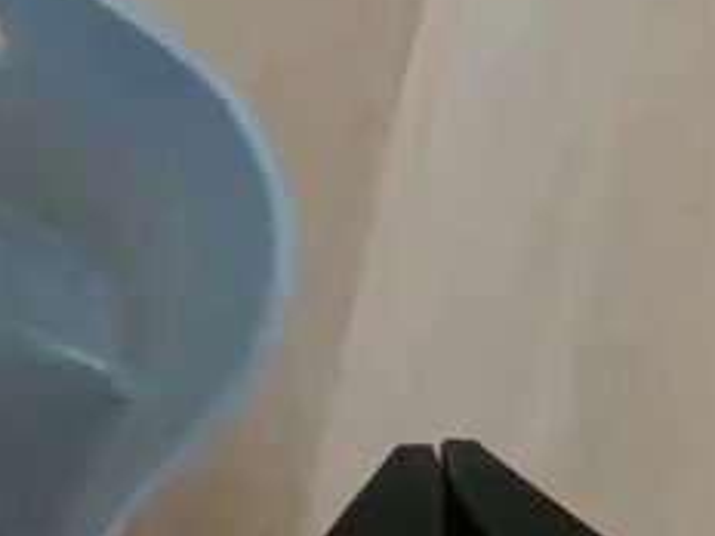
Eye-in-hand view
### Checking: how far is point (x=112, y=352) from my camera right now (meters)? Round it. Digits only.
0.15

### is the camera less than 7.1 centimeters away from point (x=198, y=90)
No

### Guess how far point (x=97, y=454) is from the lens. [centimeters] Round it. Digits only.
15

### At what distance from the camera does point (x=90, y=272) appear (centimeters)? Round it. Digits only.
15

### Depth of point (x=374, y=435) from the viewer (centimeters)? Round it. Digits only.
16

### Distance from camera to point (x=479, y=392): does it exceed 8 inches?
No

